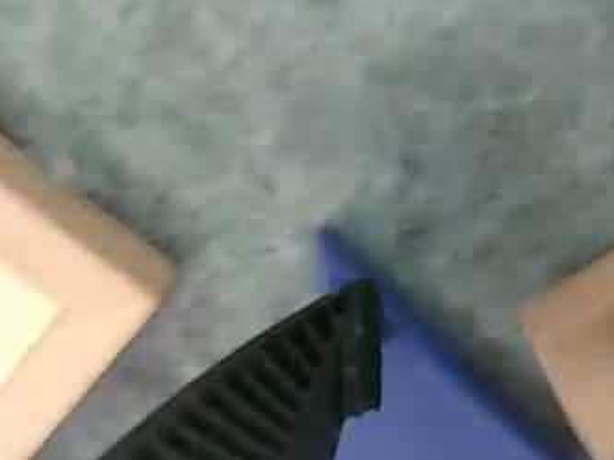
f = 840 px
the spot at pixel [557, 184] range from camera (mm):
117
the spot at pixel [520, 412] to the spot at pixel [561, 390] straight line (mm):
14
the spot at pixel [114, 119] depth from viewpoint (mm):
123
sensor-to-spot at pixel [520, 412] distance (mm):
135
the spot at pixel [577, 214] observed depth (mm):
119
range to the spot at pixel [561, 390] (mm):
122
